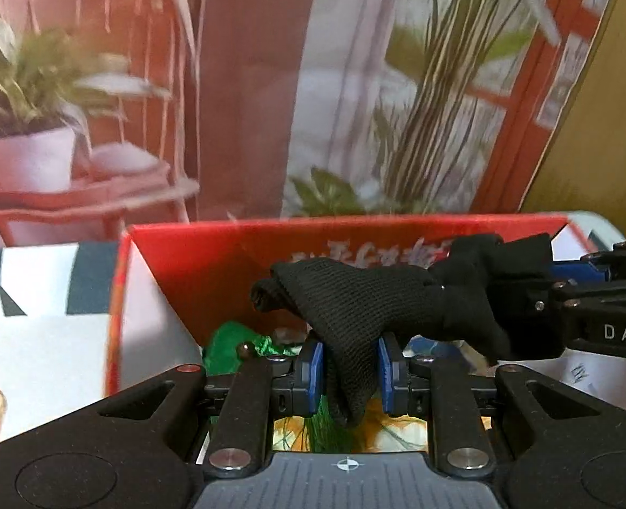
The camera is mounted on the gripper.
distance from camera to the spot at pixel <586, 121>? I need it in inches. 17.6
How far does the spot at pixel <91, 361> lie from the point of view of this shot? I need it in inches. 10.1
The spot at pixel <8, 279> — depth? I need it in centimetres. 29.3
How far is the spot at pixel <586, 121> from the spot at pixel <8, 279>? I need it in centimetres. 71.6
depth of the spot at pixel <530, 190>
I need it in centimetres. 55.0
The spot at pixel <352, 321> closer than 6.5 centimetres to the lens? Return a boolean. false
